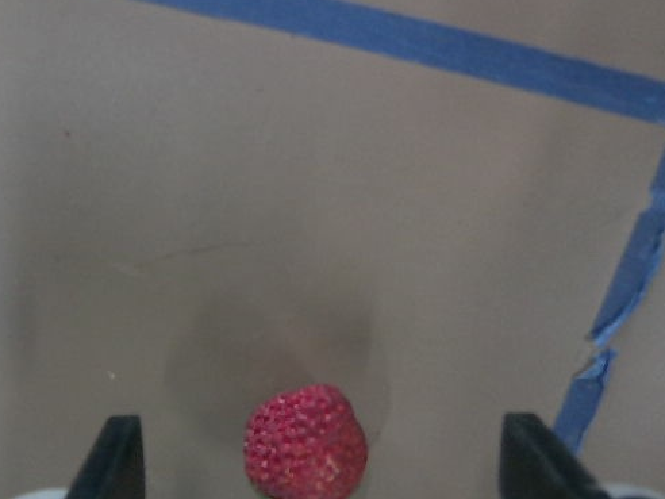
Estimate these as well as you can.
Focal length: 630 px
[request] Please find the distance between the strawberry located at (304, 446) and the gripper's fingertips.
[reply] Roughly 0.7 centimetres.
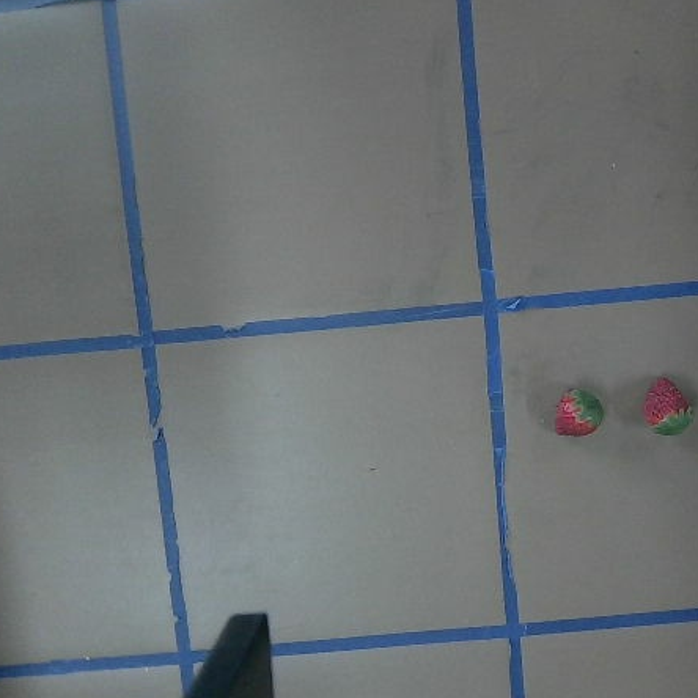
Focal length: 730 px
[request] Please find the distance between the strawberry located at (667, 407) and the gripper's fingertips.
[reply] Roughly 36.4 centimetres.
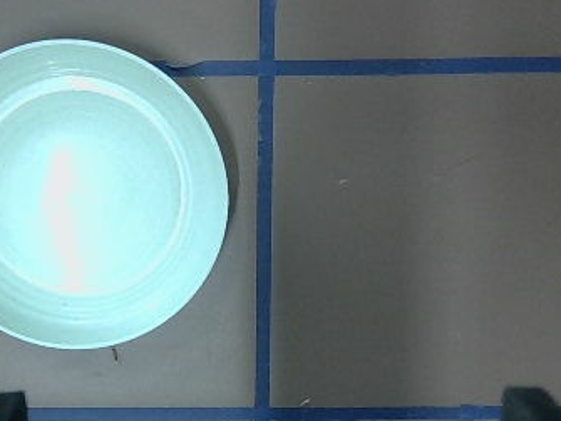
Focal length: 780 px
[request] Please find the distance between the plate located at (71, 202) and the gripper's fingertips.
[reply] Roughly 37.0 centimetres.
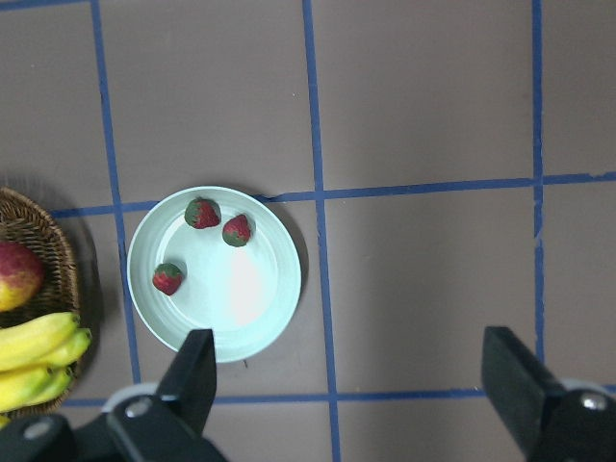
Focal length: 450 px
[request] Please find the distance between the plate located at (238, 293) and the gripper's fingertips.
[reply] Roughly 38.0 centimetres.
